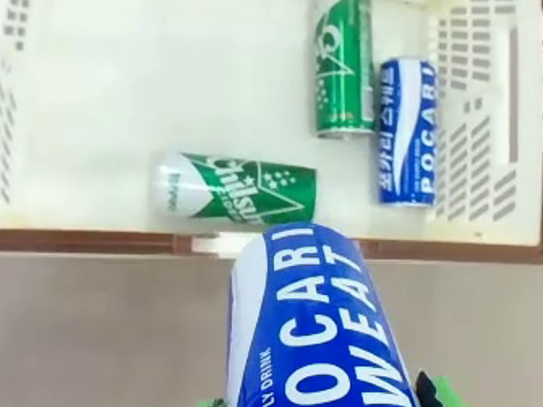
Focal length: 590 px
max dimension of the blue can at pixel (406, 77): 131 mm
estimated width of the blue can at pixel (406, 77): 49 mm
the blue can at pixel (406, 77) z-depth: 501 mm
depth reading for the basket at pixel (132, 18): 467 mm
